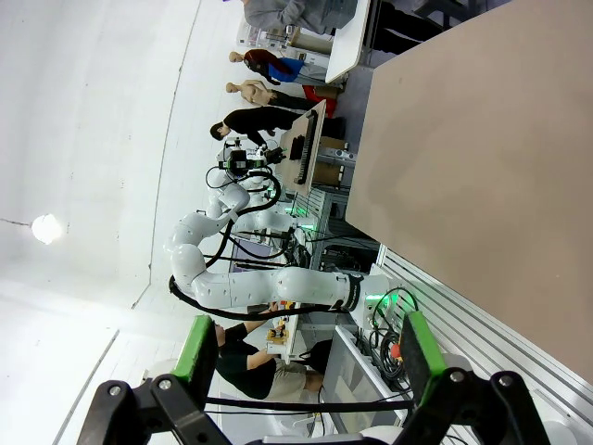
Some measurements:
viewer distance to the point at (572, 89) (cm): 35
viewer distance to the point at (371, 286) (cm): 108
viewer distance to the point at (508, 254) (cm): 47
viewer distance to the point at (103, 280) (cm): 507
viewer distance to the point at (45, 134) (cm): 453
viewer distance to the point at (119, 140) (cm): 484
